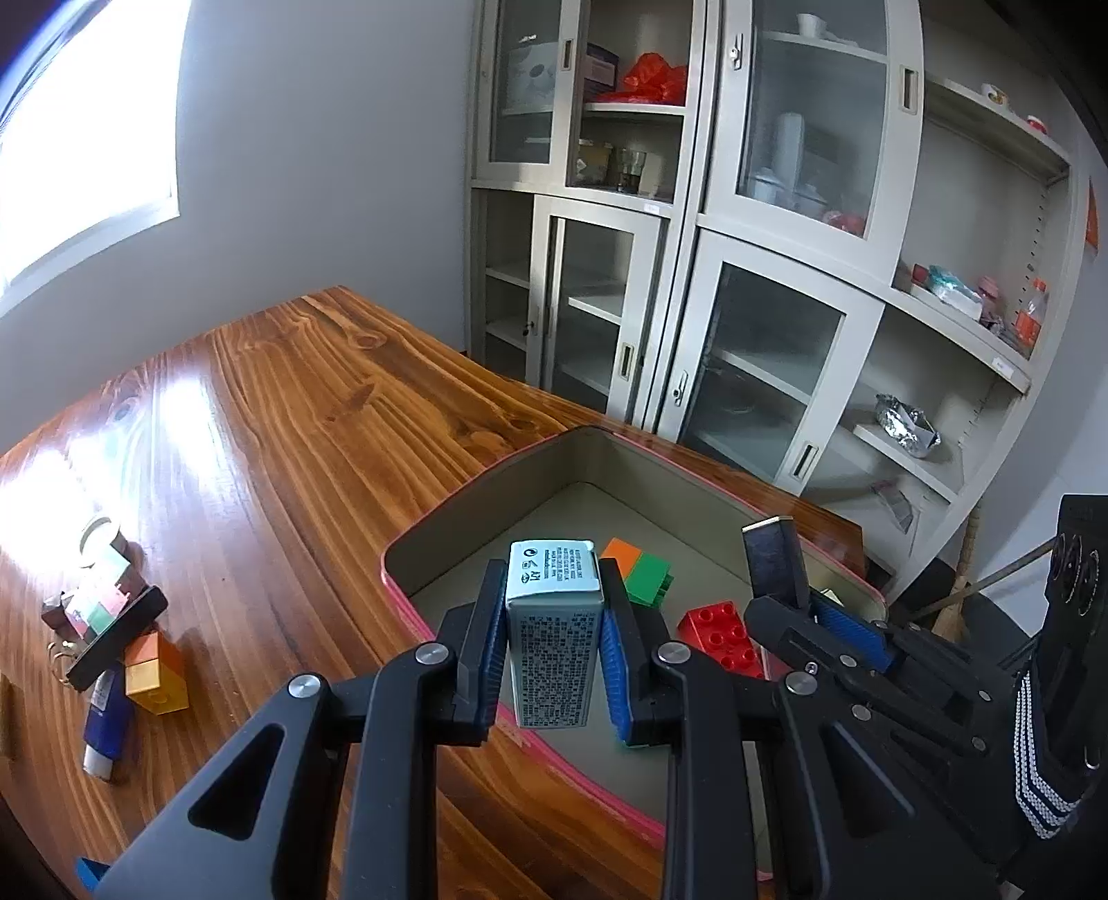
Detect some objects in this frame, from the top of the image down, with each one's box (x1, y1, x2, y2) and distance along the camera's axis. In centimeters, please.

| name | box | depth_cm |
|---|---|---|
| white metal cabinet | [531, 196, 662, 420] | 124.2 |
| white metal cabinet | [658, 231, 883, 494] | 92.7 |
| black plastic bar | [742, 516, 810, 615] | 14.8 |
| orange toy brick | [600, 538, 642, 582] | 23.8 |
| green toy brick | [625, 552, 669, 607] | 22.4 |
| red toy brick | [677, 601, 764, 678] | 21.2 |

